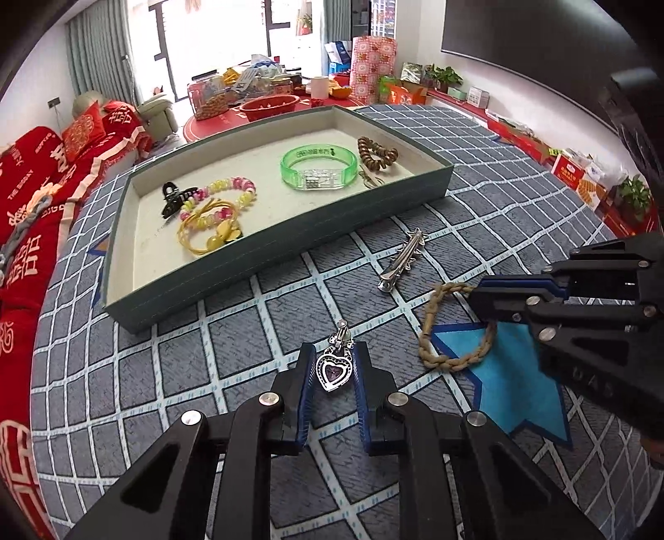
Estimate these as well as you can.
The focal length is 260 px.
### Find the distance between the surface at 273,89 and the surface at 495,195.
Around 101.0 cm.

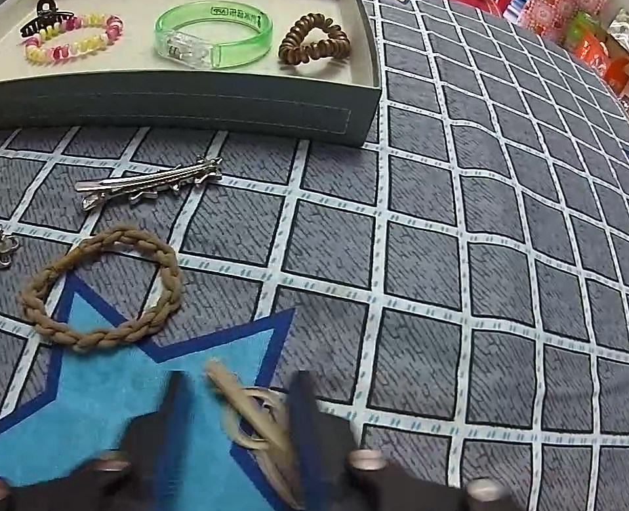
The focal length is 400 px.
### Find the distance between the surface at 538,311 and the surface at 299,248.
Around 11.2 cm.

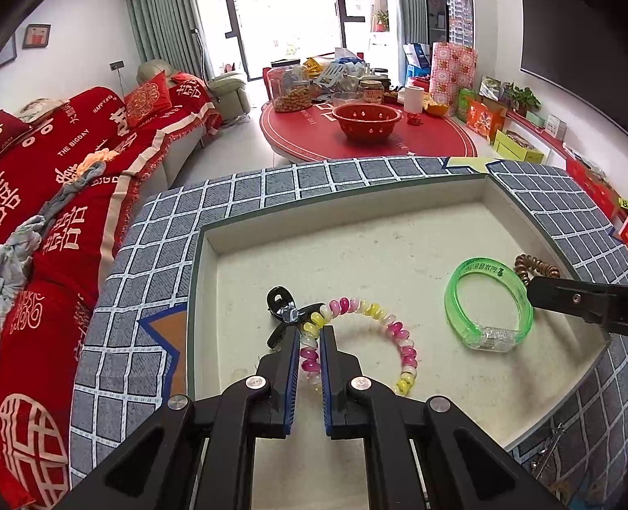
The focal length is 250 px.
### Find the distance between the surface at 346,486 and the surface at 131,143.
Around 149.3 cm.

